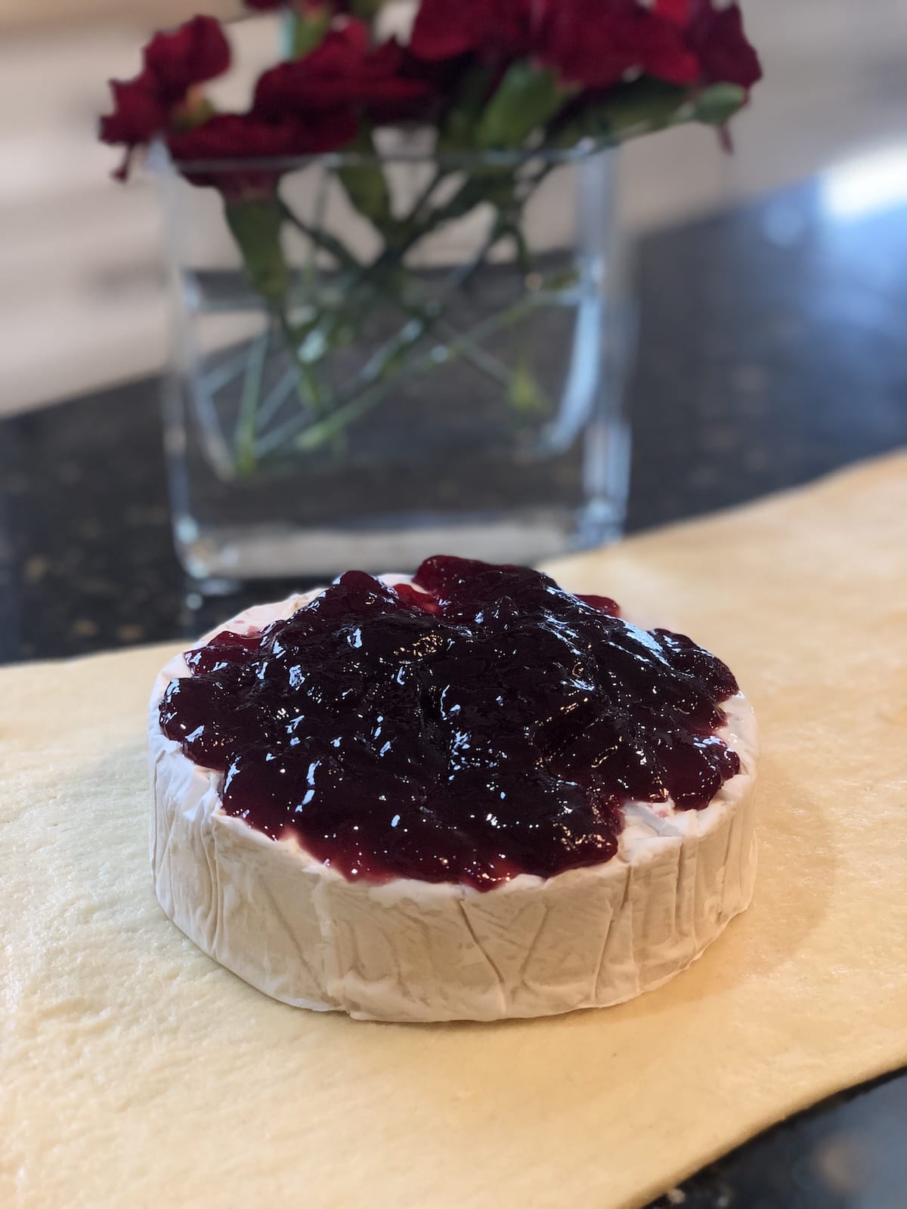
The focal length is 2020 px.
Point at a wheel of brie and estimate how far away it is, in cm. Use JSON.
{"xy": [449, 798], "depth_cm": 38.9}
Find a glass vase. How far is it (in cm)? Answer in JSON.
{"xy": [394, 363], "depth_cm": 54.6}
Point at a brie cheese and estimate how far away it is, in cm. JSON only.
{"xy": [449, 919], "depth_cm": 38.2}
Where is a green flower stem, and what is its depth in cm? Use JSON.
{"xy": [379, 294], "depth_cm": 53.5}
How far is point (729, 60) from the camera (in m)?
0.497
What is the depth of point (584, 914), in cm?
38.7
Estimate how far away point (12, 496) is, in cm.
62.2
